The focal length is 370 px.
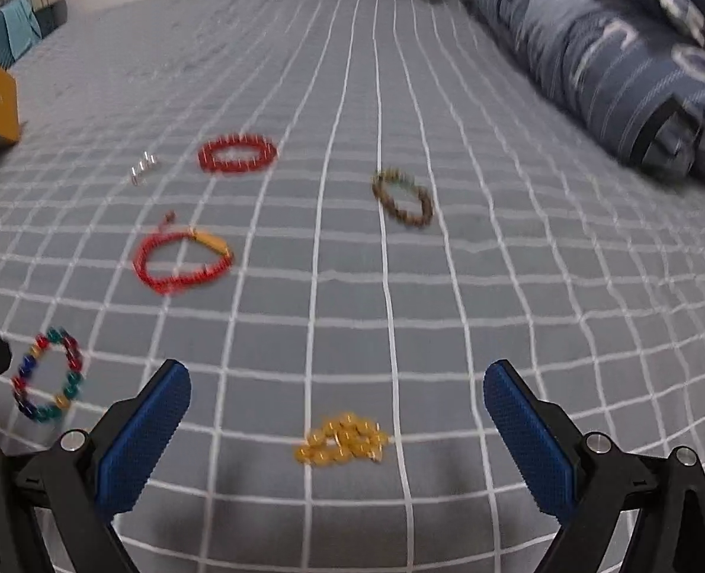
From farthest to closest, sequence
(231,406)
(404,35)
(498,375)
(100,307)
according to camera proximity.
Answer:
(404,35), (100,307), (231,406), (498,375)

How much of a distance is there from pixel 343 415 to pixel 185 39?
2.785ft

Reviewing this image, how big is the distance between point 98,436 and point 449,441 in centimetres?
17.0

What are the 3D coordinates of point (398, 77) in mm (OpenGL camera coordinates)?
(75, 329, -508)

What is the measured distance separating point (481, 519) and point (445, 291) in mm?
150

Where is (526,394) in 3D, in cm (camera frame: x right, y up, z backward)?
(4.8, -3.0, -8.9)

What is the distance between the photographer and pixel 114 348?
0.643 ft

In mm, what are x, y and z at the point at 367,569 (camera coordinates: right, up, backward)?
(8, -135, -135)

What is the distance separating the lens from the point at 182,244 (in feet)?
0.816

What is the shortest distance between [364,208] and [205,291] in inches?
5.50

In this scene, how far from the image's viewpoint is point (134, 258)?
0.780ft

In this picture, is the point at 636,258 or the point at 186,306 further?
the point at 636,258

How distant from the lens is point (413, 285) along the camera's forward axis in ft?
0.810

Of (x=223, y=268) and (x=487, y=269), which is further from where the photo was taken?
(x=487, y=269)

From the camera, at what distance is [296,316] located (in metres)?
0.225

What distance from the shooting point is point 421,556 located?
0.457 feet

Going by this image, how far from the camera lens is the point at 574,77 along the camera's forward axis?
1.384 ft

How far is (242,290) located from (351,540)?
0.165 metres

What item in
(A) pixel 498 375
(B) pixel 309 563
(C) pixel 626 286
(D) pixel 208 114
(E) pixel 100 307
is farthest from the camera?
(D) pixel 208 114

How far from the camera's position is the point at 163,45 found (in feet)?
1.985

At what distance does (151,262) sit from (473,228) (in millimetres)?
250

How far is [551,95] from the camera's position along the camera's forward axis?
0.522 metres
